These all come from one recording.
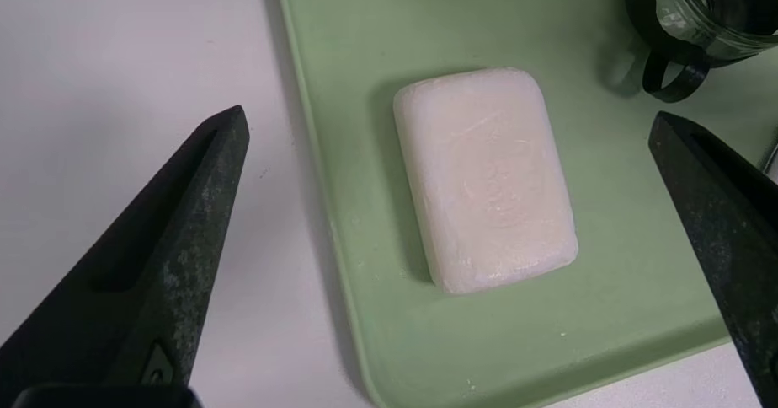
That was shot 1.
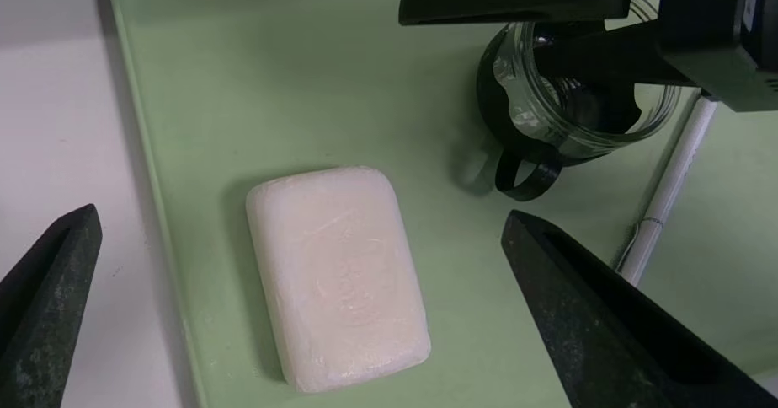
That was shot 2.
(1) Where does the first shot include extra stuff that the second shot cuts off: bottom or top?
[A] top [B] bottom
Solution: [B]
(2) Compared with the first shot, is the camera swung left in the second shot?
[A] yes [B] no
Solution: [B]
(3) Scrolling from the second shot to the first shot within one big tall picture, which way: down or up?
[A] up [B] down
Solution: [B]
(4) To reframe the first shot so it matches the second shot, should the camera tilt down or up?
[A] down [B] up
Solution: [B]
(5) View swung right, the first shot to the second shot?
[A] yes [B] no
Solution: [A]
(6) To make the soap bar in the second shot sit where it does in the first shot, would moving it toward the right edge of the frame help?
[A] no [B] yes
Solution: [B]
